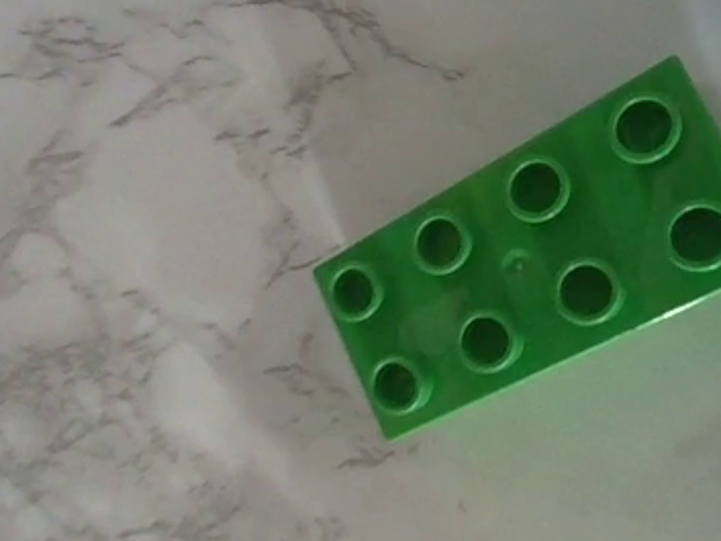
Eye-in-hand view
(1) Where in the image do you see a green lego, and how far from the camera (in centimetres)? Answer in JSON.
Solution: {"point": [546, 272], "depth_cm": 11.4}
